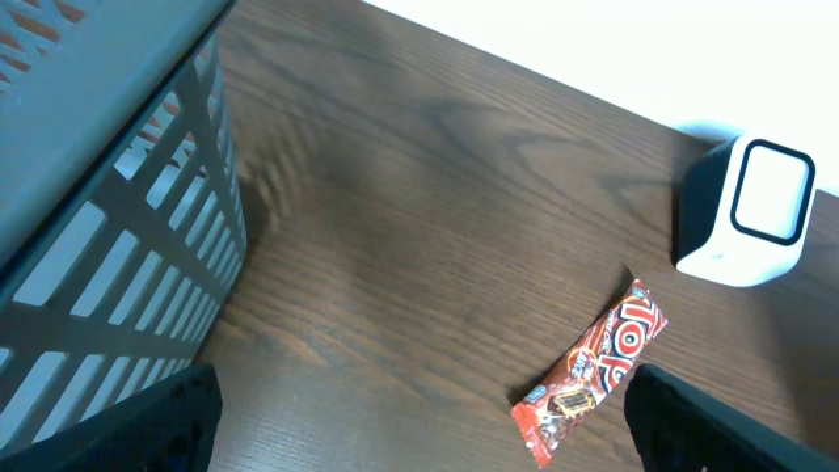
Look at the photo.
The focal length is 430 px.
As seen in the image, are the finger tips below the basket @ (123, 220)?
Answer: Yes.
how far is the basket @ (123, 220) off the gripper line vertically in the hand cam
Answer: 1.7 centimeters up.
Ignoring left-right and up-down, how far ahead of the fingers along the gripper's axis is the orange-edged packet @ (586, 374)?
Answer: 18.8 centimeters.
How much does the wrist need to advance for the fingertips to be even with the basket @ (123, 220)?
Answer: 5.5 centimeters.
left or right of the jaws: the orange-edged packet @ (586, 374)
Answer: Right.
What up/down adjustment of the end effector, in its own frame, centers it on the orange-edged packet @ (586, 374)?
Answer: 17.8 centimeters down.
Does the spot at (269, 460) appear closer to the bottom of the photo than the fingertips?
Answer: Yes.
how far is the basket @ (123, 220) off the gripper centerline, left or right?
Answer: 9.6 centimeters to the left.
